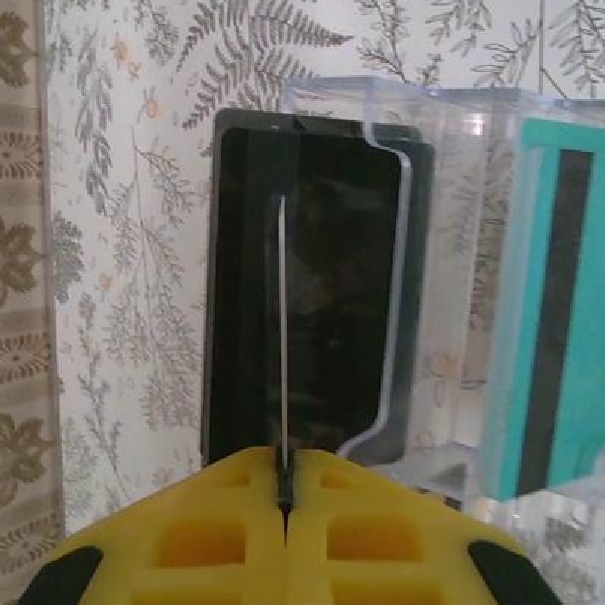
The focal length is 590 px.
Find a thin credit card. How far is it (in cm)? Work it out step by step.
Pixel: (584, 176)
Edges: (544, 487), (594, 128)
Apparent span = √((594 - 544)² + (487 - 128)²) = 362 px
True span ≈ 8.9 cm
Distance = focal length · true span / apparent span = 590 · 8.9 / 362 = 14.5 cm
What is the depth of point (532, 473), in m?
0.144
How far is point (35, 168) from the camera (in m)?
0.413
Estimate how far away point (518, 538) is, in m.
0.211
